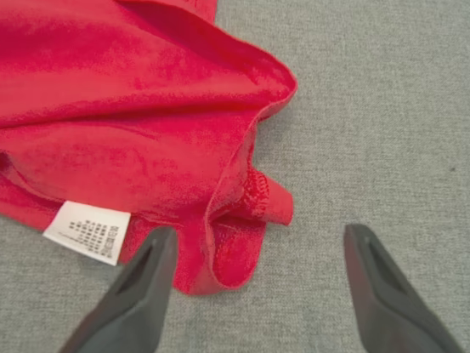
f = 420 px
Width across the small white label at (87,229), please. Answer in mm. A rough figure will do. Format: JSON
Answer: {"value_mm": 19}
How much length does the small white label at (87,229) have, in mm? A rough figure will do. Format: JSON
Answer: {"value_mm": 27}
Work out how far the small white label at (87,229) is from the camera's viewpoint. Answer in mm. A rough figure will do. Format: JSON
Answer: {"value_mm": 161}
